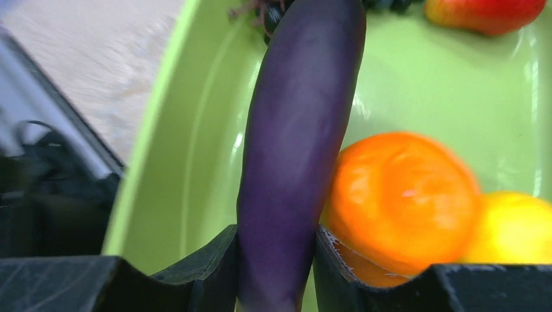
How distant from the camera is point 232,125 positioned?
8.97 inches

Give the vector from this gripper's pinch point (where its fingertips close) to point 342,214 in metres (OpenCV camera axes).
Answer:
(0.037, -0.005, 0.012)

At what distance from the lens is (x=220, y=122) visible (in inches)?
8.56

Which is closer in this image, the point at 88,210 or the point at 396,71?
the point at 88,210

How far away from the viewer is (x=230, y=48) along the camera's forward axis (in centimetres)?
21.6

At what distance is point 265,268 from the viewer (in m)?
0.119

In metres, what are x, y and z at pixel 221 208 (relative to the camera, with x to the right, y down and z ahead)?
(-0.046, 0.038, 0.218)

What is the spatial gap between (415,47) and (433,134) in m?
0.077

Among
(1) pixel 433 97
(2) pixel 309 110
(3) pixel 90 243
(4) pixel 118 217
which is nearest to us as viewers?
(2) pixel 309 110

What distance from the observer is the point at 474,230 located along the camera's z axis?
0.157 metres

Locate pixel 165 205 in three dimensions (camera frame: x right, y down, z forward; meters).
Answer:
(-0.071, 0.028, 0.172)

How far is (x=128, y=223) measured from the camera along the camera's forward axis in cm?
14.8

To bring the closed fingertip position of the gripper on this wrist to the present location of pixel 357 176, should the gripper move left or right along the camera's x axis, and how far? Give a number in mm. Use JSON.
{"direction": "right", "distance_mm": 45}

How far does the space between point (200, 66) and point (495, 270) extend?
0.190 metres

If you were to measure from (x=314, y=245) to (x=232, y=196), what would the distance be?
4.31 inches

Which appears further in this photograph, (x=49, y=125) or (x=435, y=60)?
(x=49, y=125)

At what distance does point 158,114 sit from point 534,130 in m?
0.267

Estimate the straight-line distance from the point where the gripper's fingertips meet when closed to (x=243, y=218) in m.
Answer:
0.028

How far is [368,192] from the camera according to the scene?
15.6 centimetres

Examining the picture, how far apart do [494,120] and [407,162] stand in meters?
0.117

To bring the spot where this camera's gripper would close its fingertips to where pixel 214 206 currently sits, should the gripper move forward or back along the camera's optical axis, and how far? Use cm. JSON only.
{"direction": "forward", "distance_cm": 6.9}

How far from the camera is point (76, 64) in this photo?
0.274 m

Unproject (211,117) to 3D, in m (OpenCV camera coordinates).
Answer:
(-0.051, -0.031, 0.207)

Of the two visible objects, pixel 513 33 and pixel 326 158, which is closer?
pixel 326 158

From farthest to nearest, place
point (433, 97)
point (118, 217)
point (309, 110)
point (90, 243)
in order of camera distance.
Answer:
point (433, 97) > point (90, 243) > point (118, 217) > point (309, 110)

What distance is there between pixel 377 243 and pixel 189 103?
142 millimetres

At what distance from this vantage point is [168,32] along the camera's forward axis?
270mm
